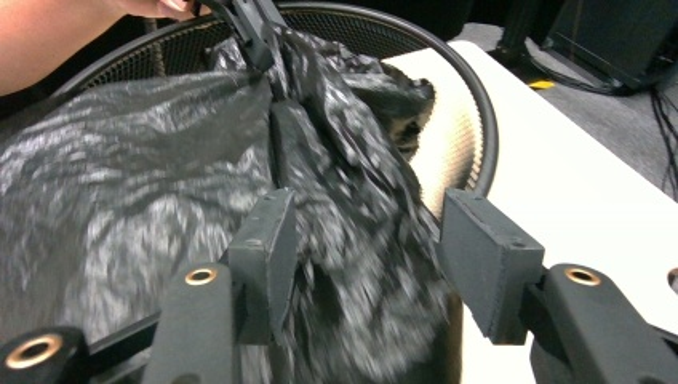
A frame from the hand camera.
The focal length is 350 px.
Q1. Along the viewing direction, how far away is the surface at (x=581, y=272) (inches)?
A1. Approximately 2.6 in

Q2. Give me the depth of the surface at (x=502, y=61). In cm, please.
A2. Approximately 166.6 cm

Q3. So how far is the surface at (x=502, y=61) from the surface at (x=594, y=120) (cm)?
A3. Approximately 48.1 cm

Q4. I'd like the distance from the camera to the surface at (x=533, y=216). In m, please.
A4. Approximately 0.446 m

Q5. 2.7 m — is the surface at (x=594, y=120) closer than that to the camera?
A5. Yes

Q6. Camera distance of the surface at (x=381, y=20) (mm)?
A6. Approximately 231 mm

